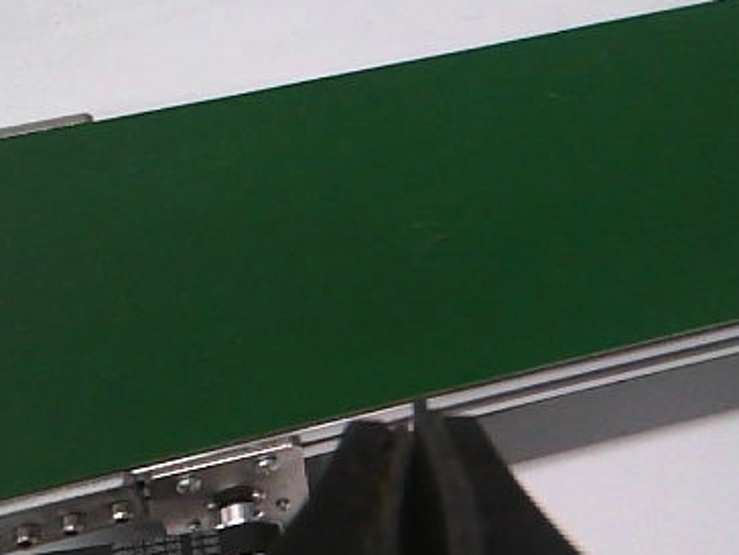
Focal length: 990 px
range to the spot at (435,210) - 36.4 cm.
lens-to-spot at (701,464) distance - 37.6 cm.
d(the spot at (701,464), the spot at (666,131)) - 12.8 cm.
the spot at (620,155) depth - 37.5 cm.
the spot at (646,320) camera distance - 33.4 cm.
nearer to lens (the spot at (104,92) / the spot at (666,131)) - The spot at (666,131).
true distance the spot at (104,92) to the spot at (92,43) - 3.6 cm.
